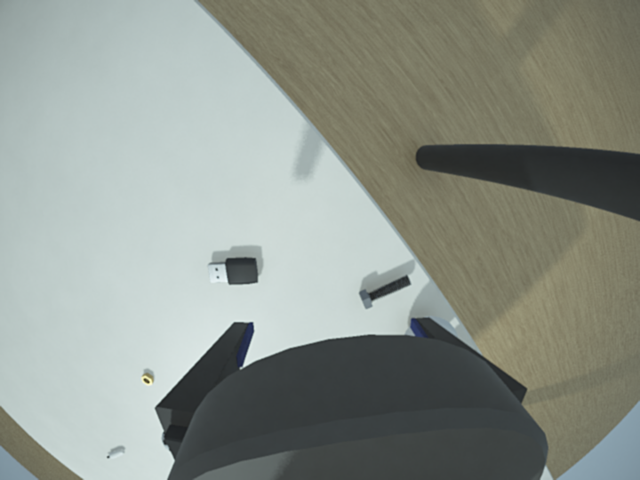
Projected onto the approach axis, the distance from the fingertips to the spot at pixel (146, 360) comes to 5.8 centimeters.
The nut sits 21.1 centimeters from the camera.
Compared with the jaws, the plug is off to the left.
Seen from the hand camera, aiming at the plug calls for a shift down.
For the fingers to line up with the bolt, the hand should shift 3.6 centimeters right.
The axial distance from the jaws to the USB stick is 4.8 centimeters.
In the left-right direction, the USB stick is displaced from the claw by 5.7 centimeters left.
